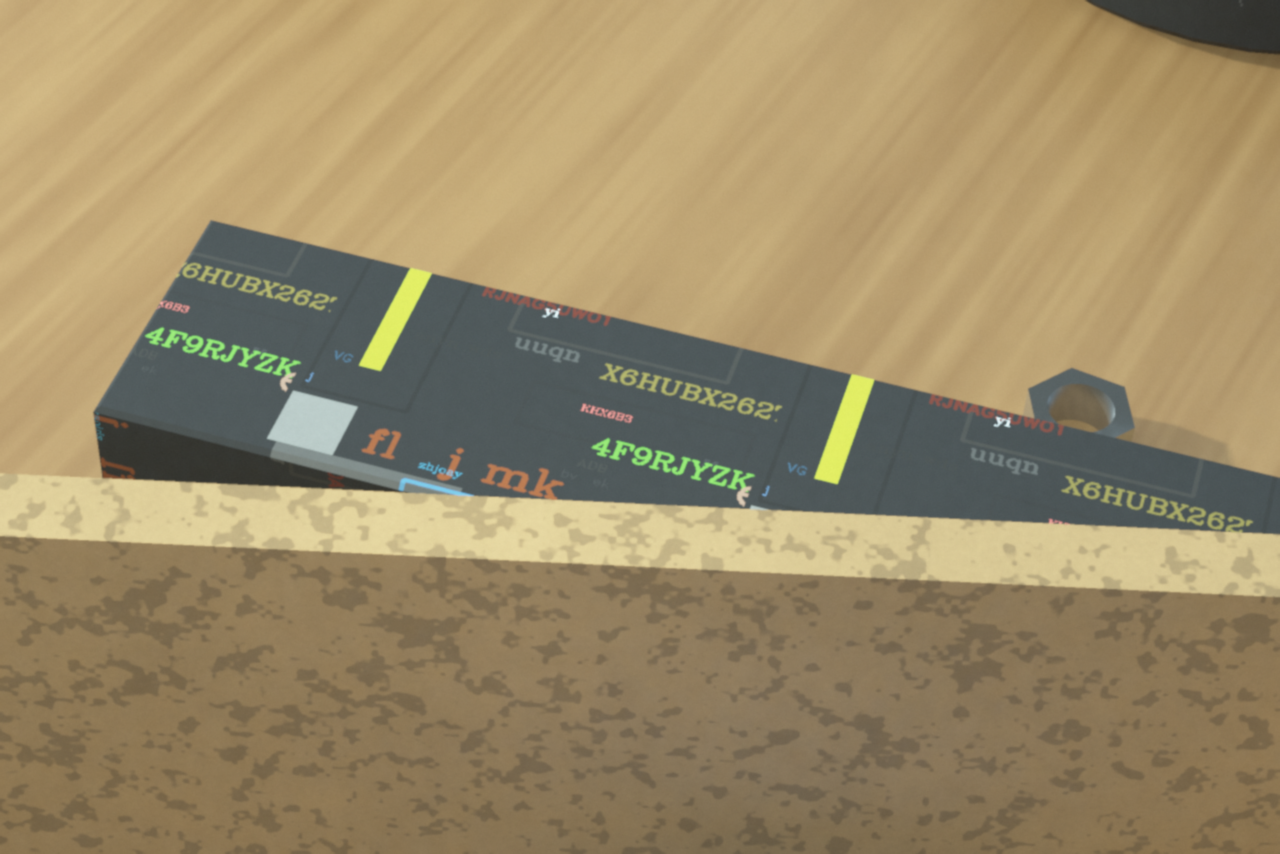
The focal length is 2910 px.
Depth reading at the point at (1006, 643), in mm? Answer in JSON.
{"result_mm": 364}
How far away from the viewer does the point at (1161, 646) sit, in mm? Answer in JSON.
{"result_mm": 364}
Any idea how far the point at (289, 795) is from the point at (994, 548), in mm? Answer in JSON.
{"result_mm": 103}
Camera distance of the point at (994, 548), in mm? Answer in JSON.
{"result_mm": 360}
